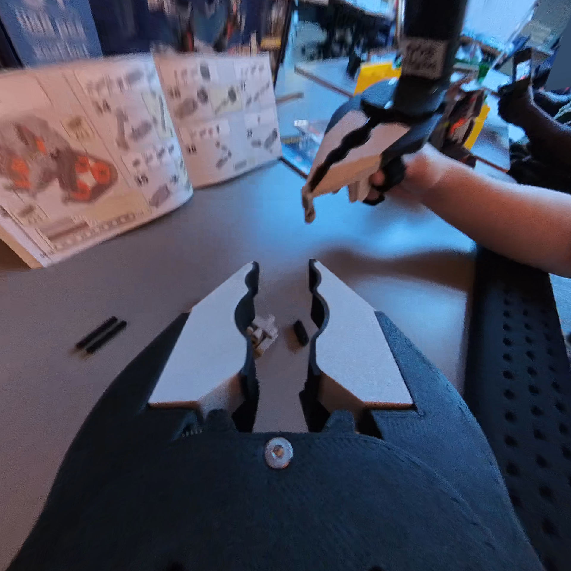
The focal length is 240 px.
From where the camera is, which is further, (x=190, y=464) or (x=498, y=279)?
(x=498, y=279)

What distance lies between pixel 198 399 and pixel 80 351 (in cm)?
17.5

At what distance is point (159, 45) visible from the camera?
23.2 cm

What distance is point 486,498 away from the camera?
4.7 cm

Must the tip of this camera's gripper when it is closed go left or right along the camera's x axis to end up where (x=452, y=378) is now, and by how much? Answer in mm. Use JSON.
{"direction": "right", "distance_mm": 167}

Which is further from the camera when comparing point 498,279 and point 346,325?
point 498,279

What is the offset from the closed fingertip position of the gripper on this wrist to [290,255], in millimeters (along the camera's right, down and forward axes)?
(6, -22, 134)

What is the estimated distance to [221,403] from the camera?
0.068 m

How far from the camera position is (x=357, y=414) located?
64 mm

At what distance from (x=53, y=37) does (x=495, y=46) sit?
409.8 cm

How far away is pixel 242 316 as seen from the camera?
0.324 feet

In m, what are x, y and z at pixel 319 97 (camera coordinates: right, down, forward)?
(0.094, -0.517, 0.658)

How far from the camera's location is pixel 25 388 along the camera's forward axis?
0.160 m

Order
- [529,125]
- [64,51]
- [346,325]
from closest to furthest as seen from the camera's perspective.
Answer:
[346,325] → [64,51] → [529,125]

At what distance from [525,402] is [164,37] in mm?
479

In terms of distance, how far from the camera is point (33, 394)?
159 mm

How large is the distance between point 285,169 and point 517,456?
16.88 inches

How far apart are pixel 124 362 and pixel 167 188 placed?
0.183 meters

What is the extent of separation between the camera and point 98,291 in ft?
0.684

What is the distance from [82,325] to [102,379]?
4.9cm

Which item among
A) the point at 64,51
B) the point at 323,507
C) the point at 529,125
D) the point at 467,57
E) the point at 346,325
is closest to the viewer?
the point at 323,507

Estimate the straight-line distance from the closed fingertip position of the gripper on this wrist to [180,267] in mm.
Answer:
138

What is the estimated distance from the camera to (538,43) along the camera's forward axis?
299.1 centimetres

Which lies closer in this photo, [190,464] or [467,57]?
[190,464]

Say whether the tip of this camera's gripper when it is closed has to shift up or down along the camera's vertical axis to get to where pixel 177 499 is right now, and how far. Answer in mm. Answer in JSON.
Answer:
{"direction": "down", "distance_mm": 54}

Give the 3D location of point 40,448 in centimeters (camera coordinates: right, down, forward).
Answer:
(-14.8, 9.9, 14.5)

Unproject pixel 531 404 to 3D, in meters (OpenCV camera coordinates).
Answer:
(0.221, 0.107, 0.215)
